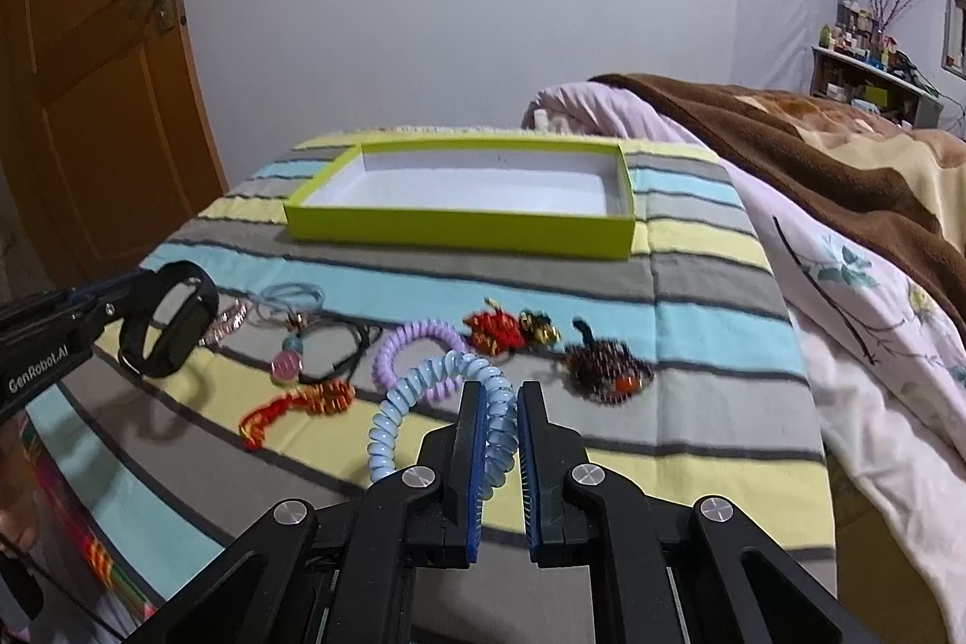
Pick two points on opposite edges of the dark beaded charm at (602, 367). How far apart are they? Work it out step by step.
True size ≈ 4.5 cm
Endpoints: (565, 347), (642, 389)
Apparent size = √((642 − 565)² + (389 − 347)²) = 88 px
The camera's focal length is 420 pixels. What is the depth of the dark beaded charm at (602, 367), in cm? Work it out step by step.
Distance = focal length × true size ÷ apparent size = 420 × 4.5 ÷ 88 = 21.5 cm
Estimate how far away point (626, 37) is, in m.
1.30
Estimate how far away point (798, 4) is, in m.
1.28
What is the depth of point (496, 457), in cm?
11.6
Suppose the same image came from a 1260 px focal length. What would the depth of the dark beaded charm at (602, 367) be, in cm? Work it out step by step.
Distance = focal length × true size ÷ apparent size = 1260 × 4.5 ÷ 88 = 64.4 cm
